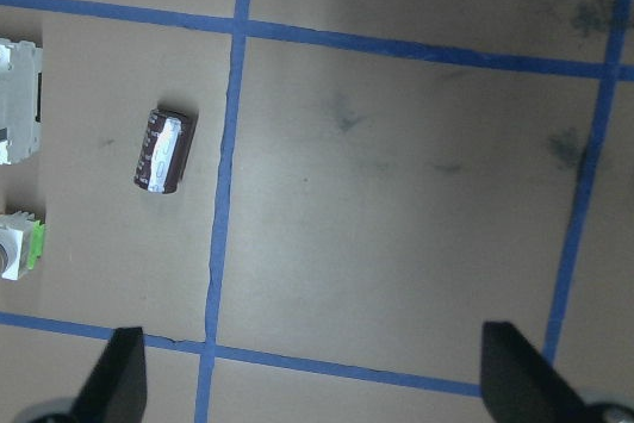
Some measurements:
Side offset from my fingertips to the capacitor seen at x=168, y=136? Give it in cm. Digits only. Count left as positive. +7.5
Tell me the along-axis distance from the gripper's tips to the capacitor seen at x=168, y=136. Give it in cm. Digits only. 20.1
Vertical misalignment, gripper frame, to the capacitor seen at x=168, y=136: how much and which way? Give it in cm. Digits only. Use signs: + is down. -3.8
